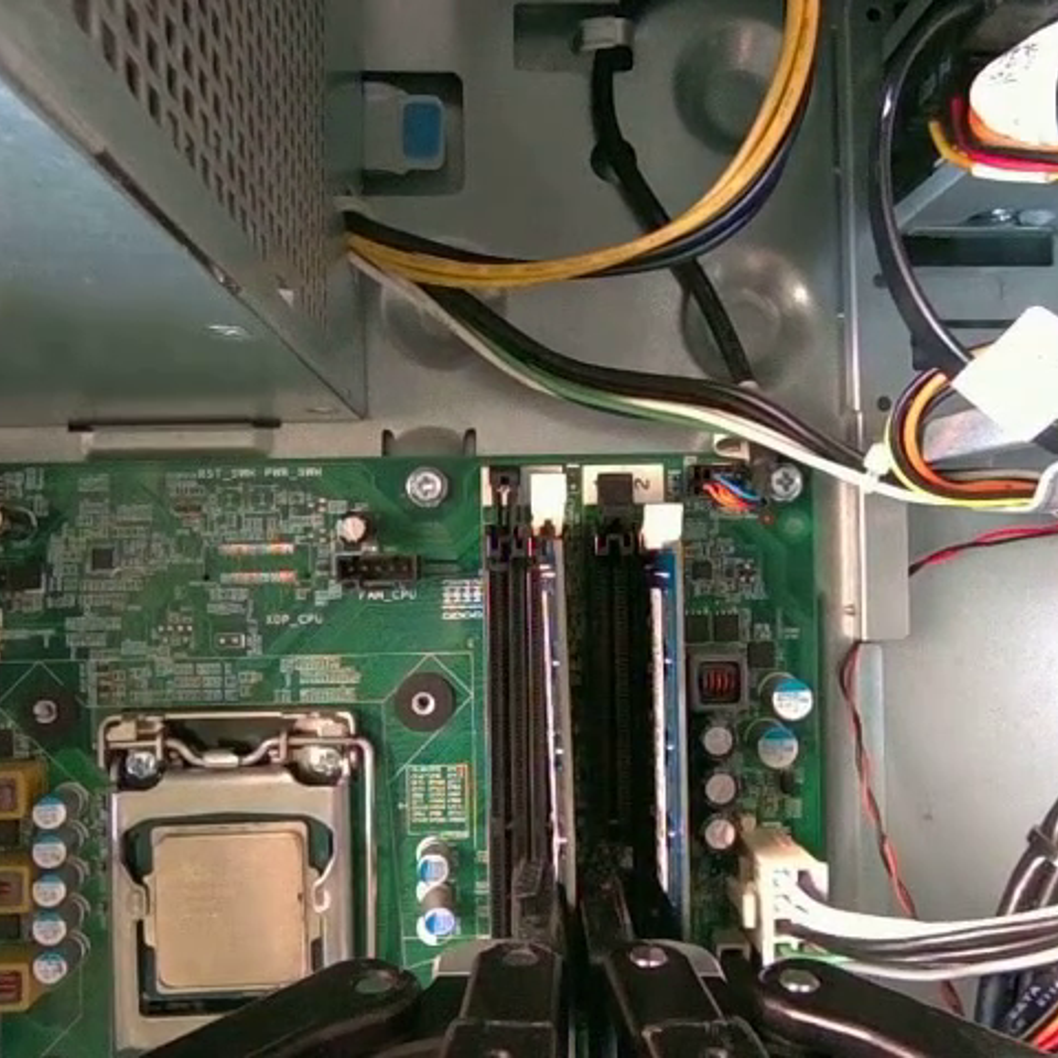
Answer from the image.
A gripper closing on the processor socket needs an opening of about 3.1 cm.
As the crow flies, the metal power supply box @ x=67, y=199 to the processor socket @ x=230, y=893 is 14.1 cm.
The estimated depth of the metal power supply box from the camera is 6.7 cm.
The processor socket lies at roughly 16.9 cm from the camera.
